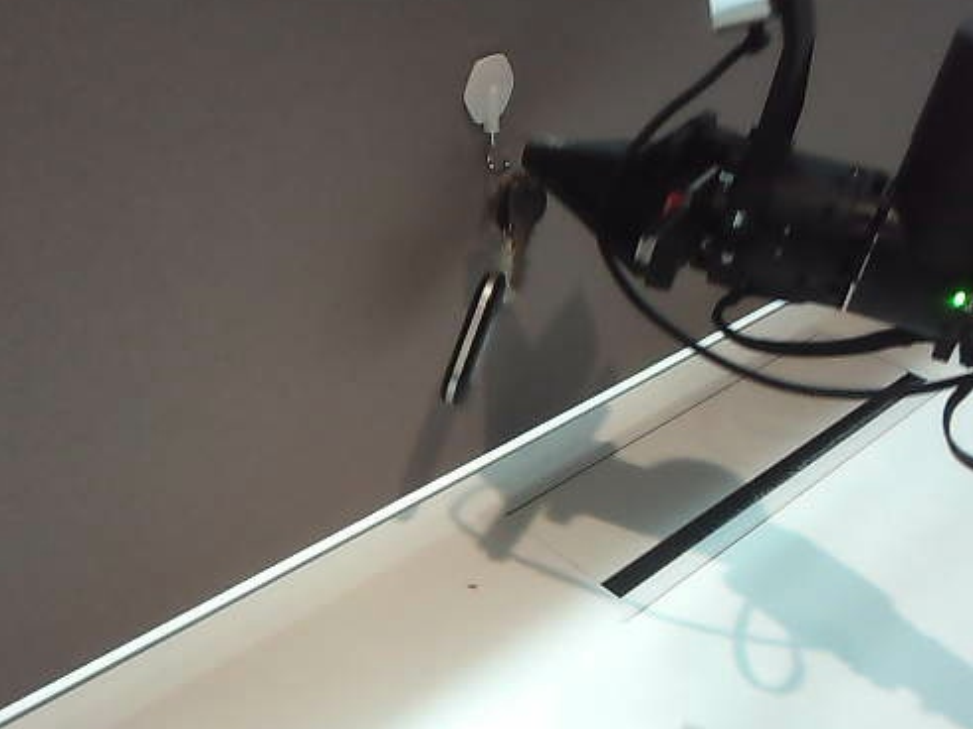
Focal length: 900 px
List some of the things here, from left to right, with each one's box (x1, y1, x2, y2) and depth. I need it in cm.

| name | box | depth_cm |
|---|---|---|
| black key fob | [442, 271, 507, 404] | 50.1 |
| white adhesive wall hook | [464, 53, 513, 170] | 43.0 |

